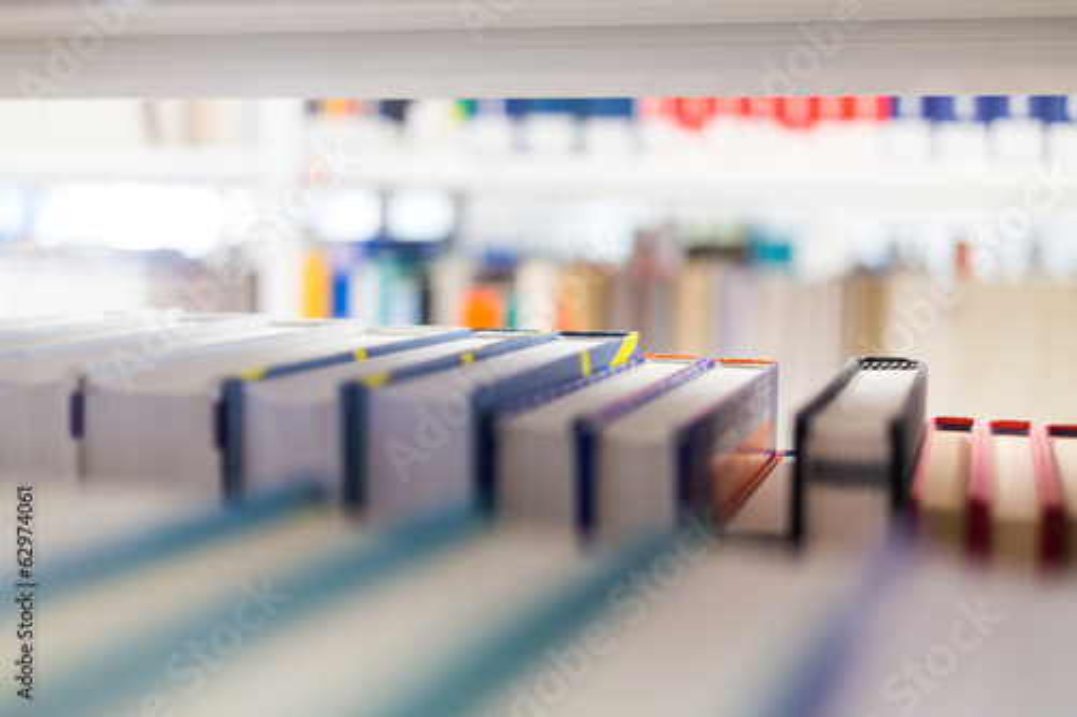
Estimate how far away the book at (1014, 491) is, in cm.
42.7
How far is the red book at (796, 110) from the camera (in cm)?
205.3
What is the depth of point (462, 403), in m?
0.477
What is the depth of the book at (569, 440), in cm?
46.4
